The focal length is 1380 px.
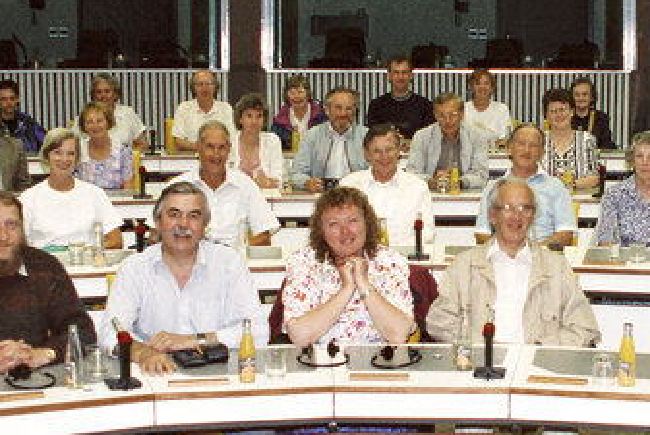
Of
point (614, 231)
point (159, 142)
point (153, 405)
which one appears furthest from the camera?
point (159, 142)

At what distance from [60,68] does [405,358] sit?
8611 mm

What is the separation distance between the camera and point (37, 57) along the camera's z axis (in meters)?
13.5

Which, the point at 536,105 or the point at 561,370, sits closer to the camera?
the point at 561,370

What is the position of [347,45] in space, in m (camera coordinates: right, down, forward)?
(0.21, -1.65, 13.27)

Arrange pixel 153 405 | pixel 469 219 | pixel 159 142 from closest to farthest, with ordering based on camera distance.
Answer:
pixel 153 405 < pixel 469 219 < pixel 159 142

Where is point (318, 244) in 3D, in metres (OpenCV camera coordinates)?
(-0.02, 0.10, 5.41)

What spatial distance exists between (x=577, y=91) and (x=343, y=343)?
530cm

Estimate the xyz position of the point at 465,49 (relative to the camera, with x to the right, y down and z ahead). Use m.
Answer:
(1.41, -1.69, 13.81)

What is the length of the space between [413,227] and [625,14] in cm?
594

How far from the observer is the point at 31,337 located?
5340mm

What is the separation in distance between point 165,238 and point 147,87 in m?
7.77

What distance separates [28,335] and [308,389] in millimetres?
1208

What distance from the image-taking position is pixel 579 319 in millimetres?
5531

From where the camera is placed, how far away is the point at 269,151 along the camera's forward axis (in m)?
9.24

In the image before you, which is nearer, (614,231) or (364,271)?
(364,271)

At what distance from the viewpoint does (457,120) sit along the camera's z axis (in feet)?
29.5

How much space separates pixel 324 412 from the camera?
4.78 m

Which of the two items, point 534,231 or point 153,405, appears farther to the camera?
point 534,231

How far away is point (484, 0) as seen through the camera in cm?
1443

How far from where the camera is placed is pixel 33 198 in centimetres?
744

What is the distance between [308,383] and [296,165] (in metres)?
4.68

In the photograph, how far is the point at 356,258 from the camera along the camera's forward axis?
17.4 feet
